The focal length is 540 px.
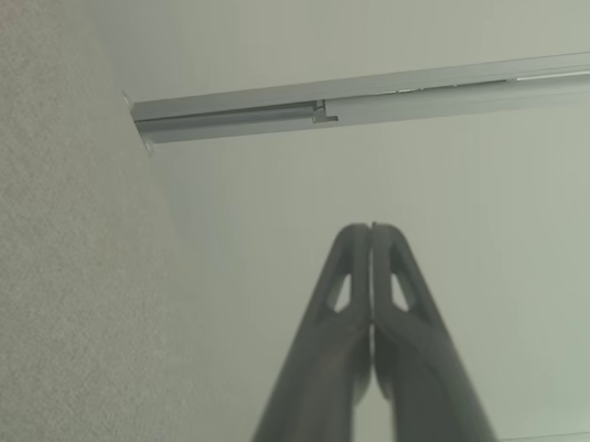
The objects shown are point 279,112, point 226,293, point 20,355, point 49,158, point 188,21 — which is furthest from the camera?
point 226,293

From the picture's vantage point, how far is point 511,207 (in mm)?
855

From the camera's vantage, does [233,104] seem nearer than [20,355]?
No

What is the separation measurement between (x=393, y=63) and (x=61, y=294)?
1.758 ft

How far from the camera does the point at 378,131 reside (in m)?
0.77

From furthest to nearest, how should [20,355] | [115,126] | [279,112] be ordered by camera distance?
[279,112], [115,126], [20,355]

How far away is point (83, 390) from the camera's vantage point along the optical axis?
0.977ft

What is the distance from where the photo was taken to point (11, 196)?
26.1cm

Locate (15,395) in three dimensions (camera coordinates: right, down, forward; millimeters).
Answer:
(-116, 74, 249)

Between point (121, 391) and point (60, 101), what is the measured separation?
0.17 metres

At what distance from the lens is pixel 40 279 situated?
0.28 meters

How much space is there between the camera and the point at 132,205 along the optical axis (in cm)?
39.4

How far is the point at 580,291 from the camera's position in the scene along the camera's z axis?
0.98 m

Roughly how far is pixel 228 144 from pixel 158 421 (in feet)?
1.52

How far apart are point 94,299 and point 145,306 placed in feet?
0.23

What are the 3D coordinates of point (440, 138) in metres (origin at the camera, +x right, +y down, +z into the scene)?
(0.214, -0.122, 0.773)

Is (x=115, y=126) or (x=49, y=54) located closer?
(x=49, y=54)

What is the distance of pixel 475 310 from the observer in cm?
102.3

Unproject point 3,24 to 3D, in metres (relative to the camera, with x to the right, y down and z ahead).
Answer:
(-0.135, -0.093, 0.271)

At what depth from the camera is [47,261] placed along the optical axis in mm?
281

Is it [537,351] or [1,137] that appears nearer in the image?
[1,137]

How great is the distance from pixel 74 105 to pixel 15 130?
0.07 meters

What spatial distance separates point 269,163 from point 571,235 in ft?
1.76
